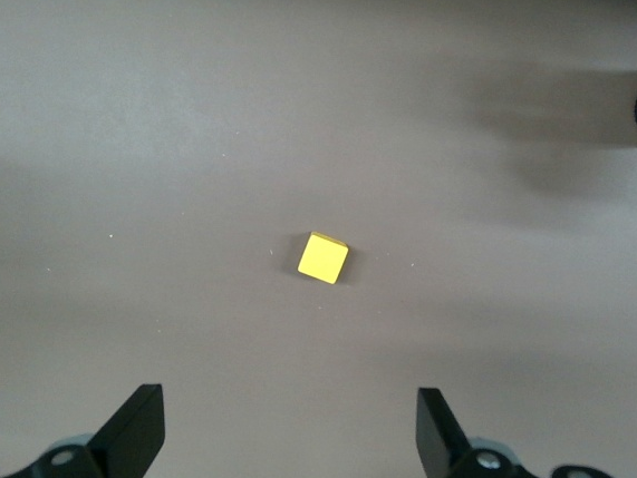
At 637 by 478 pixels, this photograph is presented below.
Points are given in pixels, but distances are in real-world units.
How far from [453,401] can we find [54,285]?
1.911 feet

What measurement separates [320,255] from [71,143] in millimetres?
367

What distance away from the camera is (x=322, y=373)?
1.982 feet

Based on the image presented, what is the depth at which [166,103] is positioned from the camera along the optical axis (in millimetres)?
568

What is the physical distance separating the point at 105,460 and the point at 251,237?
1.566ft

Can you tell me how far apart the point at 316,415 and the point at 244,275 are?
0.224 metres

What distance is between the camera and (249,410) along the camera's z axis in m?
0.613

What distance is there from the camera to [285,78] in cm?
56.0

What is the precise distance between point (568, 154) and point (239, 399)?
1.835 ft

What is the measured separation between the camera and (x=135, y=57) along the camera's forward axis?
0.563 m

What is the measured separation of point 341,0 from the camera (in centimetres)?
54.8

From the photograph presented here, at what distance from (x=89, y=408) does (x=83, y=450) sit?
609mm

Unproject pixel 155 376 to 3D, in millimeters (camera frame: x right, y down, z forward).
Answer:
(-231, 195, 611)

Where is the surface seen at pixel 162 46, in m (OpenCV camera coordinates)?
(-0.203, -0.251, 0.560)

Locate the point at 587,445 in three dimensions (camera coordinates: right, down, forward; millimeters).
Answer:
(383, 295, 604)

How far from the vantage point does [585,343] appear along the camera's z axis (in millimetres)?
588

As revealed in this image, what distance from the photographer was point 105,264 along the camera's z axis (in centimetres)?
59.5

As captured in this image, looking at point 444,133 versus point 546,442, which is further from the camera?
point 546,442

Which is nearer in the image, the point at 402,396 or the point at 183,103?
the point at 183,103

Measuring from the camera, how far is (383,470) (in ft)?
2.027
